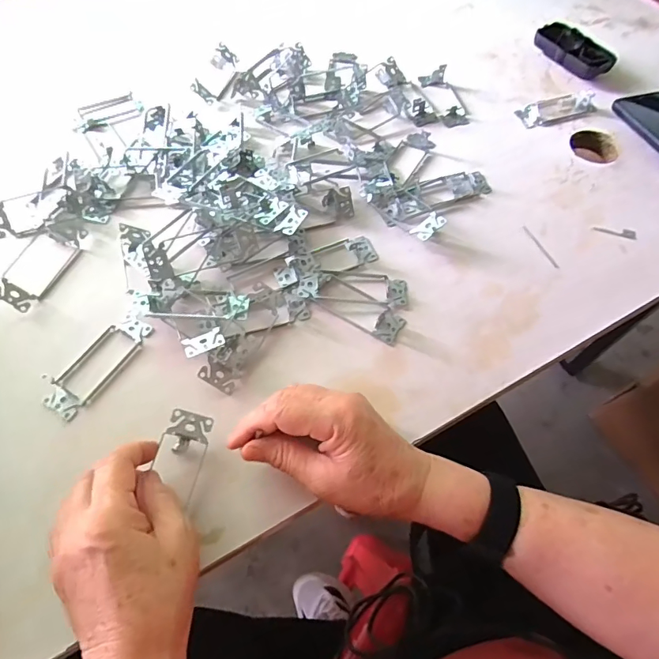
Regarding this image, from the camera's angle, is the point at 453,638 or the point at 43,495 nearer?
the point at 43,495

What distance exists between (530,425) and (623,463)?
0.643 ft

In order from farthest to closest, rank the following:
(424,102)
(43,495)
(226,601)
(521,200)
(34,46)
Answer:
(226,601), (34,46), (424,102), (521,200), (43,495)

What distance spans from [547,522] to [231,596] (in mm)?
837

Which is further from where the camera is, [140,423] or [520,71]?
[520,71]

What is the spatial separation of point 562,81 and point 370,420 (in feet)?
1.880

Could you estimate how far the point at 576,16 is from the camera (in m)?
0.682

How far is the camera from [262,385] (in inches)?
15.69

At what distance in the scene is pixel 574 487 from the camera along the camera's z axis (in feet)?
3.372

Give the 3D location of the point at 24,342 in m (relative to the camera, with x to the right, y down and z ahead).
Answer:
(-0.285, 0.012, 0.421)

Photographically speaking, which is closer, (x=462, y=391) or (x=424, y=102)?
(x=462, y=391)

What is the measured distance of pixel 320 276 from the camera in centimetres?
44.6

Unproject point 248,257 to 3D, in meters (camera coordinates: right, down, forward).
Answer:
(-0.081, -0.072, 0.448)

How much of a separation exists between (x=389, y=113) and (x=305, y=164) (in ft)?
0.516

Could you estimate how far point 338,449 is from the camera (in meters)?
0.307

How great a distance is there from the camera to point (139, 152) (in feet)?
1.717

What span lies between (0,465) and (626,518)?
18.42 inches

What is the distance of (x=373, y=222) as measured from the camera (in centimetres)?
48.7

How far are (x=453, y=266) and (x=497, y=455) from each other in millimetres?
249

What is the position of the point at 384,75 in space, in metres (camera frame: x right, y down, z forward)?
(0.073, -0.336, 0.594)

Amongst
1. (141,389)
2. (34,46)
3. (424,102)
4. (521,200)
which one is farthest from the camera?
(34,46)

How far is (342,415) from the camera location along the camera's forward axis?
1.003 feet

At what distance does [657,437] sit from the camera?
86.5 cm
